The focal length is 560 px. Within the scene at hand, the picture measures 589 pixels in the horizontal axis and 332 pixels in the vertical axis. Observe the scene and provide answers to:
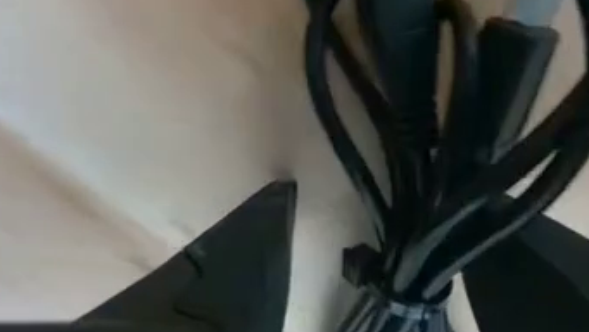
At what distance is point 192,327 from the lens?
0.189 feet

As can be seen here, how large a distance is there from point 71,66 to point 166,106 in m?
0.017

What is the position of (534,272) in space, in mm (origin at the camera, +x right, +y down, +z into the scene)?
(33, 15, 77)

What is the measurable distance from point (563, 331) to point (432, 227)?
0.025 metres

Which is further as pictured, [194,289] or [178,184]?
[178,184]

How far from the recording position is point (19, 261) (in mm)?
111

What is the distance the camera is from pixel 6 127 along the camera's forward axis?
10.1 centimetres

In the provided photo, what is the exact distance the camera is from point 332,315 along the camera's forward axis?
11.8 centimetres

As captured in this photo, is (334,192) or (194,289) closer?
(194,289)

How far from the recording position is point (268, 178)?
10.2cm

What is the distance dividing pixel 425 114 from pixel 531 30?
0.021 metres

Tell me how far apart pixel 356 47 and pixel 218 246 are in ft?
0.129

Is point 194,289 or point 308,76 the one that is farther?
point 308,76

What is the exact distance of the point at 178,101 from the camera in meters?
0.097

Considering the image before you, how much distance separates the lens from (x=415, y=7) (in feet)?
0.270

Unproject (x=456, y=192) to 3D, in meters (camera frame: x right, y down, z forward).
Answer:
(0.025, 0.004, 0.086)

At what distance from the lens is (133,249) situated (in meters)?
0.110

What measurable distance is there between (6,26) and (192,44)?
0.030 m

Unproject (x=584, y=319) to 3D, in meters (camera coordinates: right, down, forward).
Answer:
(0.034, 0.018, 0.066)

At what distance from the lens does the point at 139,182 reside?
0.104 meters
